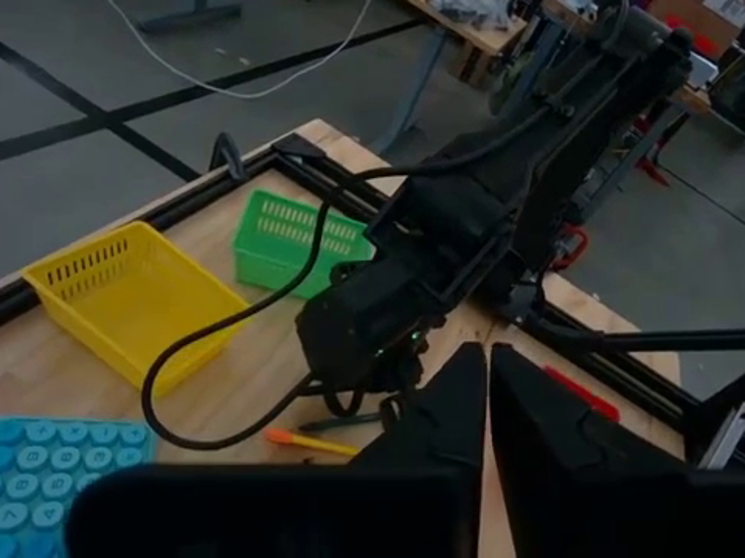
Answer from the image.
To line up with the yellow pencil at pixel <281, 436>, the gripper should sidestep left.
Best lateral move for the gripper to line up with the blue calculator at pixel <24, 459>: left.
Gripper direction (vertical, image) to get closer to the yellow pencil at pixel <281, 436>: down.
